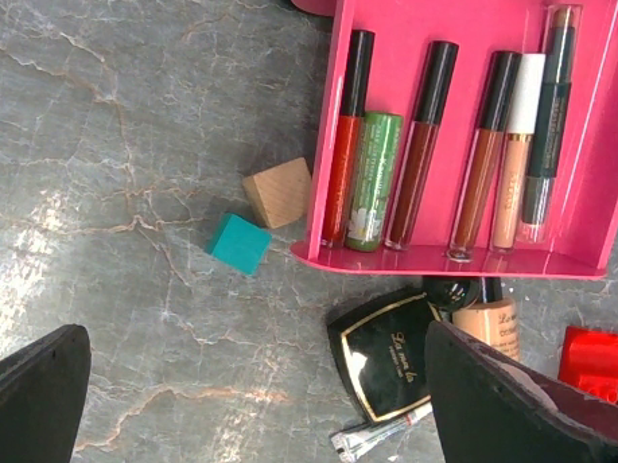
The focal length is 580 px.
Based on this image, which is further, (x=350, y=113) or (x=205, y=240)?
(x=205, y=240)

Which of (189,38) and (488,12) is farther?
(189,38)

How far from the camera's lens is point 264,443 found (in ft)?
1.096

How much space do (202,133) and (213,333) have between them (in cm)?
11.1

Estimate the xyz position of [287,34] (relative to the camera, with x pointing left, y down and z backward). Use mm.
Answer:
(13, -112, -337)

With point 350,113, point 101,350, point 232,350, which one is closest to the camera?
point 350,113

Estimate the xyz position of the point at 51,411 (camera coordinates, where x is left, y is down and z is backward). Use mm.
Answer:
(54, 37, -115)

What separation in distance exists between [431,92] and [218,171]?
11.9 centimetres

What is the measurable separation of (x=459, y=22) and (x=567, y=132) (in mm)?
88

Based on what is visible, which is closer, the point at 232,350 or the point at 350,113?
the point at 350,113

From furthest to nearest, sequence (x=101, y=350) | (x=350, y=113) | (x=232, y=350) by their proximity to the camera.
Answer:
(x=232, y=350) → (x=101, y=350) → (x=350, y=113)

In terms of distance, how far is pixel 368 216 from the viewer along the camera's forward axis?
0.291 m

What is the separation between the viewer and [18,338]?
290 millimetres

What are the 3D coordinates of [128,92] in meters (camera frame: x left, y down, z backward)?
(0.097, -0.074, -0.308)

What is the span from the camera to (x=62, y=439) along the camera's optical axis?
121 millimetres

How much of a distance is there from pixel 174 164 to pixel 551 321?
0.874 ft

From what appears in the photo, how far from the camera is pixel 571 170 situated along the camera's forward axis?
33.3 cm

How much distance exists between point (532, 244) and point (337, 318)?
0.384 feet

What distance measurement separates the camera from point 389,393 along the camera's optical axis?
1.110 feet

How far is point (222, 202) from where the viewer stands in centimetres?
32.5

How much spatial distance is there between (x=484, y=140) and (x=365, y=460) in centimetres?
20.1

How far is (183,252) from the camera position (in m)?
0.318

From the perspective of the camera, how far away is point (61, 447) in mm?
121
